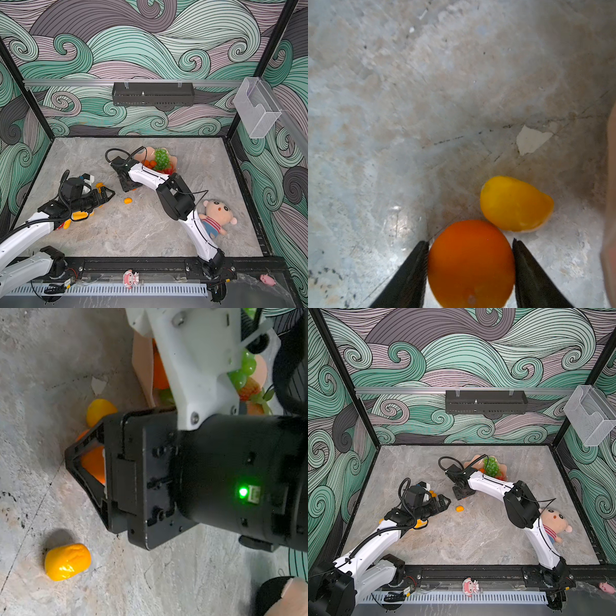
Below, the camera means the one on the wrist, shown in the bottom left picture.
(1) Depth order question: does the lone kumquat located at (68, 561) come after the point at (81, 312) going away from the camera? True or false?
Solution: false
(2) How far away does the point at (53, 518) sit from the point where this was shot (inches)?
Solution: The point at (53, 518) sits about 8.6 in away.
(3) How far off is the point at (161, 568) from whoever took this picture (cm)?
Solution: It's 32.1 cm away.
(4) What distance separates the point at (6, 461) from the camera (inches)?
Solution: That's 7.7 in.
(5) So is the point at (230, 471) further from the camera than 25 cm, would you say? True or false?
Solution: false
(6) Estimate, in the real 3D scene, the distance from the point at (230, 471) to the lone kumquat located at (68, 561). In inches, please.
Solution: 4.8 in
